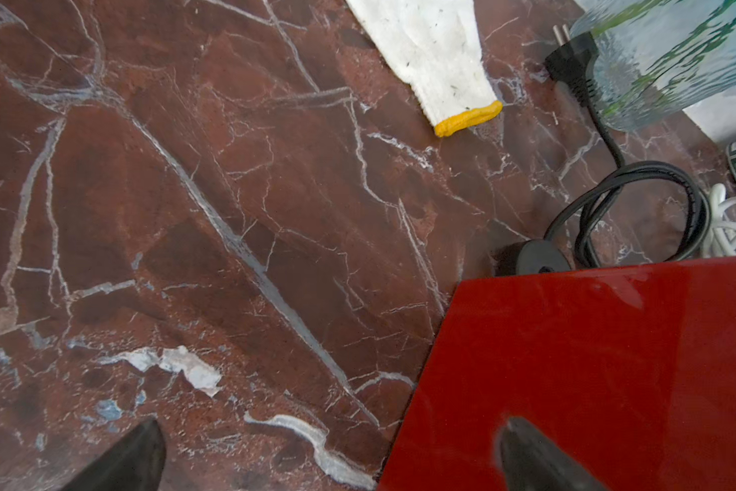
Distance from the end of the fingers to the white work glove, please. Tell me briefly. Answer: The distance separating the white work glove from the fingertips is 28.0cm.
